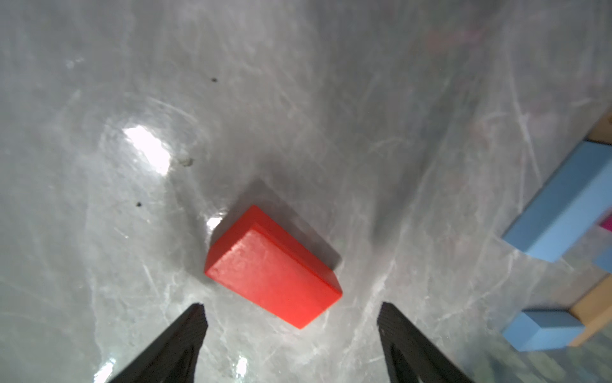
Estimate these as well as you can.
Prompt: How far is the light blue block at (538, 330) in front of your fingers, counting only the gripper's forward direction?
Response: 1.6 inches

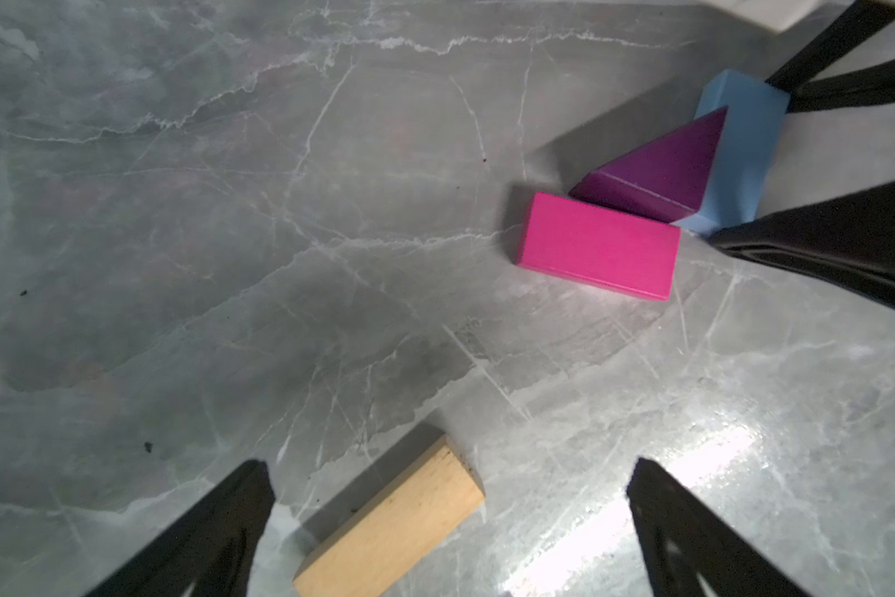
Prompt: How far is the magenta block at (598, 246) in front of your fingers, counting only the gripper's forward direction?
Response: 3.0 inches

